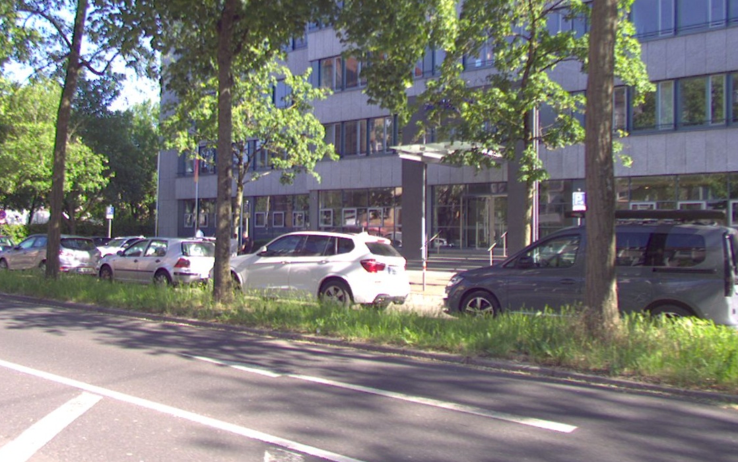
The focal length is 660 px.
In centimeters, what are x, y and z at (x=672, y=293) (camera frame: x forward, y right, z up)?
(955, 408, -82)

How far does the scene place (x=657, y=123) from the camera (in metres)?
28.4

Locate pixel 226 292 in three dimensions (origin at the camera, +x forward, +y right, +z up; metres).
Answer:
(12.11, -2.67, -1.11)

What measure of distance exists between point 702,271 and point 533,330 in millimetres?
2441

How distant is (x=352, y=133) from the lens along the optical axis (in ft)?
136

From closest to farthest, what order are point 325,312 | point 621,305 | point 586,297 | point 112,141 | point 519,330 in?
1. point 621,305
2. point 519,330
3. point 586,297
4. point 325,312
5. point 112,141

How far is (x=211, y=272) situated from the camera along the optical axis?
47.9 feet

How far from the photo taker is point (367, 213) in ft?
132

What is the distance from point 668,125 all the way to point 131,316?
24000mm

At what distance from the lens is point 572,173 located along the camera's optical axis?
30.0 meters

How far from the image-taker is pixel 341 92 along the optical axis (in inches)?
1465

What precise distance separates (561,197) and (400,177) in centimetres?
970

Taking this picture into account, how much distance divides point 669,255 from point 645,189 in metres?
28.3

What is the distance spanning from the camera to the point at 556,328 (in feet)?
27.9

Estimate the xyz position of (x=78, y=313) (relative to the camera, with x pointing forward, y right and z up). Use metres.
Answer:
(12.54, -5.77, -1.60)

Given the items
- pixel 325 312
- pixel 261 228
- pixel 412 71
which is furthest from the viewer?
pixel 261 228

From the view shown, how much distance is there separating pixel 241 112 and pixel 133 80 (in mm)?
6870

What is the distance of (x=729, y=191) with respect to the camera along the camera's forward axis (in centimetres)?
2695

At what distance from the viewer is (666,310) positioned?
9.53m

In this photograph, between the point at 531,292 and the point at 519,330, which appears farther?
the point at 531,292

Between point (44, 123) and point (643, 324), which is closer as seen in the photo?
point (643, 324)

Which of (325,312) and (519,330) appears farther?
(325,312)

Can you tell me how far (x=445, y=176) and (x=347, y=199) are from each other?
888 cm
